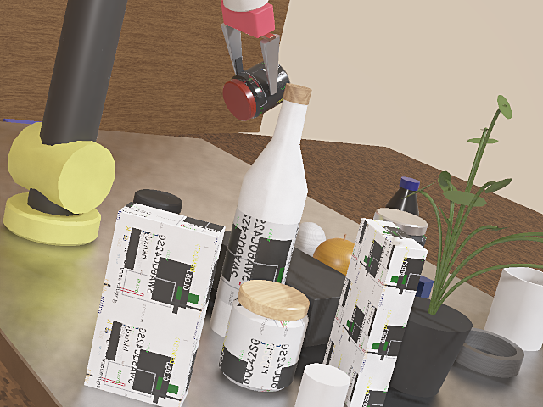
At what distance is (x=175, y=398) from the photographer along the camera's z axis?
2.812 feet

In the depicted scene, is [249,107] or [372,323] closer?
[372,323]

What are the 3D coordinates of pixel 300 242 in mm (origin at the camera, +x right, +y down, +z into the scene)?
(45, 60, 1392)

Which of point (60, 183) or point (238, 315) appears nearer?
point (238, 315)

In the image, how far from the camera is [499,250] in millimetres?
4938

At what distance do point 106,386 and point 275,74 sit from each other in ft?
2.444

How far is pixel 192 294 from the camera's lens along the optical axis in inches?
32.72

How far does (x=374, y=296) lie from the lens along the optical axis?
3.045 feet

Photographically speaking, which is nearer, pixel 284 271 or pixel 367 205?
pixel 284 271

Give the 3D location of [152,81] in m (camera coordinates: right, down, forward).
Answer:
(-0.740, -0.756, 5.590)

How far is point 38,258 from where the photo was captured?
1.157m

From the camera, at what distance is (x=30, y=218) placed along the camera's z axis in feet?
3.944

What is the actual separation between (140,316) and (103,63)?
0.467 m

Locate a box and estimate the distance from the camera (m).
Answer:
(374,309), 0.924 m

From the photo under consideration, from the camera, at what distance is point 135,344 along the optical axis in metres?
0.850

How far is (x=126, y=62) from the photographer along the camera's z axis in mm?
5355

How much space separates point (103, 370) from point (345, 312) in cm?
27.6

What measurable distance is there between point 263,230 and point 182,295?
20.3 centimetres
